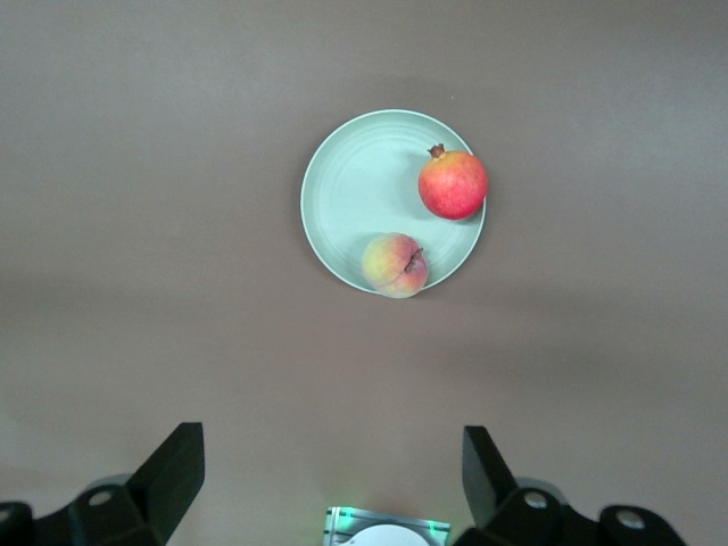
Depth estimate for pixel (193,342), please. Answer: Somewhere near 625 millimeters.
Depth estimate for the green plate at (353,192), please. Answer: Somewhere near 556 millimeters.
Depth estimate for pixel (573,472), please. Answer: Somewhere near 636 millimeters.
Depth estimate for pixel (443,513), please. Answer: Somewhere near 668 millimeters.
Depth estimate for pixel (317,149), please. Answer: Somewhere near 551 millimeters.
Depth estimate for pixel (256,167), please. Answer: Somewhere near 561 millimeters.
